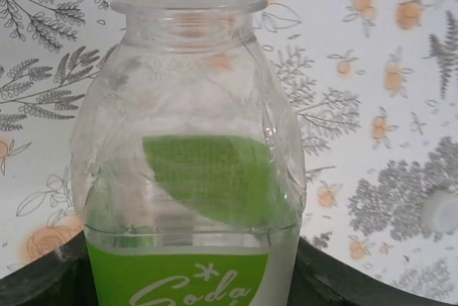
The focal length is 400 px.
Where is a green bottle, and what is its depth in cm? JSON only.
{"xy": [188, 232], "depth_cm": 8.3}
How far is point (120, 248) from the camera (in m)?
0.09
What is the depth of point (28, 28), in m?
0.21
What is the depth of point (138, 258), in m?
0.09
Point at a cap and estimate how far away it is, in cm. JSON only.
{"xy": [445, 211], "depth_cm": 32.6}
